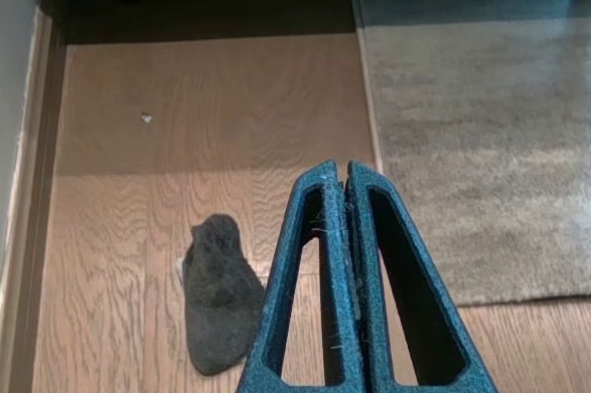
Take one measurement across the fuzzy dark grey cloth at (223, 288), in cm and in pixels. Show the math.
Actual size ≈ 16.2 cm
Endpoints: (219, 214), (228, 368)
Size in the image = √((228 − 219)² + (368 − 214)²) = 154 px
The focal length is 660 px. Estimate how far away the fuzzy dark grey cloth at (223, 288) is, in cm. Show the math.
Distance = focal length × actual size / size in the image = 660 × 16.2 / 154 = 69.4 cm
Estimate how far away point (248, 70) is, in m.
0.869
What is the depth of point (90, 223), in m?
0.770
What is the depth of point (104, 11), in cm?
91.2
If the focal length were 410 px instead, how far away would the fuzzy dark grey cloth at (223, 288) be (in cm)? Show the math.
Distance = focal length × actual size / size in the image = 410 × 16.2 / 154 = 43.1 cm
